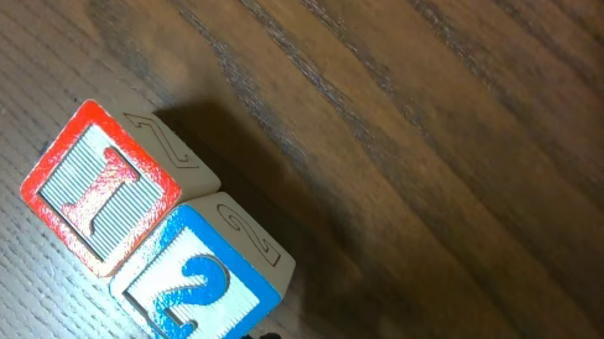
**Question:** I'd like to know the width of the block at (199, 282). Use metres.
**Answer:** 0.04 m

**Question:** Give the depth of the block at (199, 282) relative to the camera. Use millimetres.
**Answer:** 84 mm

